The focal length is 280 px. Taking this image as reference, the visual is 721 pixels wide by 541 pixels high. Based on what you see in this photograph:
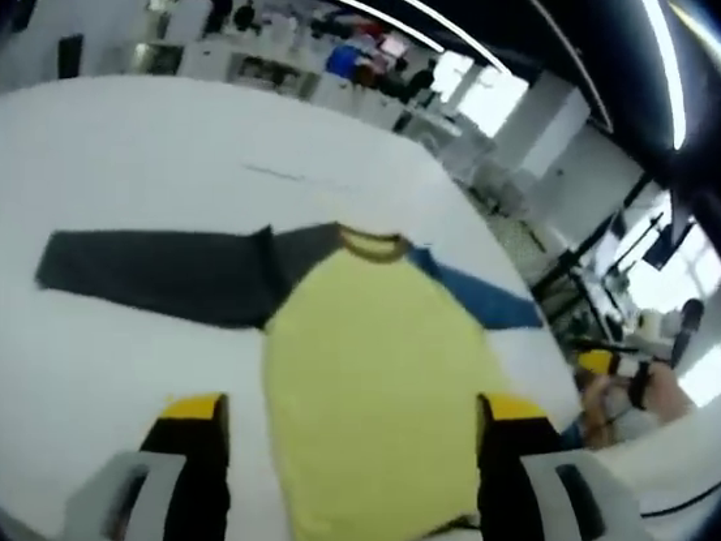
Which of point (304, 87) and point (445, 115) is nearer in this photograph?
point (304, 87)

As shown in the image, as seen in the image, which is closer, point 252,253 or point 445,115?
point 252,253

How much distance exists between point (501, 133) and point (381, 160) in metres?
4.183

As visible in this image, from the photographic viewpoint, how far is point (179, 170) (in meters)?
0.366

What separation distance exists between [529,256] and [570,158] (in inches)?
82.41

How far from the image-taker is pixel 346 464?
21.3 cm

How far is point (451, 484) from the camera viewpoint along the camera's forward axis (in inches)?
9.22

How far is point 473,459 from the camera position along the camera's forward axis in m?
0.268

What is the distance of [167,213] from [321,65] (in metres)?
2.302

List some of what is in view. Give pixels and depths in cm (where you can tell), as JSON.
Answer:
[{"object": "blue sleeve", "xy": [486, 301], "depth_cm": 52.0}, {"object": "dark grey sleeve", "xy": [158, 274], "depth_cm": 24.6}, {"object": "white table", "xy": [93, 157]}]

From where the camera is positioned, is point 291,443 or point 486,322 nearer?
point 291,443

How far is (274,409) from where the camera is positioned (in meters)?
0.222

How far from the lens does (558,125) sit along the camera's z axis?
2.865 m

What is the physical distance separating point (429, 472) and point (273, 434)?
17.5 cm

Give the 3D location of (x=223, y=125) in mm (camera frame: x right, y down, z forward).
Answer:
(-315, -341, 525)

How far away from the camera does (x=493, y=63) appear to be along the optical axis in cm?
431.2

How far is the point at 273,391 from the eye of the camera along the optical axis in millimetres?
233

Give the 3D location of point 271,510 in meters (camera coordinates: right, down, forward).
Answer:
(-0.072, 0.199, 0.156)
